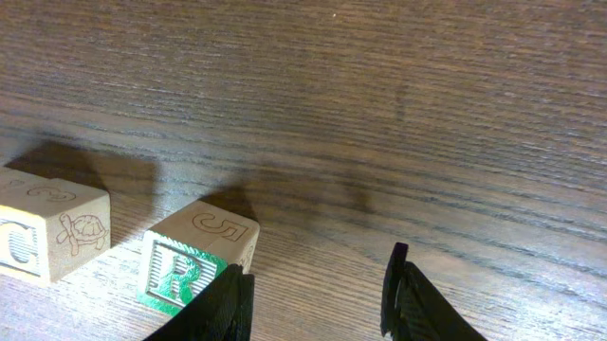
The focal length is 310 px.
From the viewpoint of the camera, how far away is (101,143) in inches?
5.17

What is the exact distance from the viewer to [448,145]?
0.103 m

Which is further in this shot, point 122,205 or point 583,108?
point 122,205

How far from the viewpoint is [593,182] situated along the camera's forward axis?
9.6 cm

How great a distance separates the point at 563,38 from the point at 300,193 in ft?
0.312

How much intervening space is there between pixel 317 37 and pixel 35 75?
0.122 metres

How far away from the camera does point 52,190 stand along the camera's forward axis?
12.7 cm

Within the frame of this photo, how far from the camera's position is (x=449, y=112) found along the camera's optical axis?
0.329 ft

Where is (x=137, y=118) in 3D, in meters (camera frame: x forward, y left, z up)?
(0.125, 0.066, 0.021)

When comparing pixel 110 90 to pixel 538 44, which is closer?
pixel 538 44

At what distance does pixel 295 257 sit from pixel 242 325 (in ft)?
0.125

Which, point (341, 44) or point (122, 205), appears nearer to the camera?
point (341, 44)

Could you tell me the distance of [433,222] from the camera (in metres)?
0.110

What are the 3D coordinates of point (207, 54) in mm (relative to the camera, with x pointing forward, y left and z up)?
(113, 34, 42)

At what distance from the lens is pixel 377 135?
0.350 feet

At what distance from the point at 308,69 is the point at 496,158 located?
2.73 inches

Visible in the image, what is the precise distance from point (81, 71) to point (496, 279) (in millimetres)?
181

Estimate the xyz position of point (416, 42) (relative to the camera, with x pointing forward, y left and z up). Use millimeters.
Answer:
(98, -37, 41)

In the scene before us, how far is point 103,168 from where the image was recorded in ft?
0.440

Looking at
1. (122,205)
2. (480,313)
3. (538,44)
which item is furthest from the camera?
(122,205)

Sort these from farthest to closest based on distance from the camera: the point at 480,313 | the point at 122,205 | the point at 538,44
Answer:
the point at 122,205, the point at 480,313, the point at 538,44

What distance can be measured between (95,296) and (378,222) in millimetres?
146

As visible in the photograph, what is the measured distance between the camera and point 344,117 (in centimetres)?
10.8
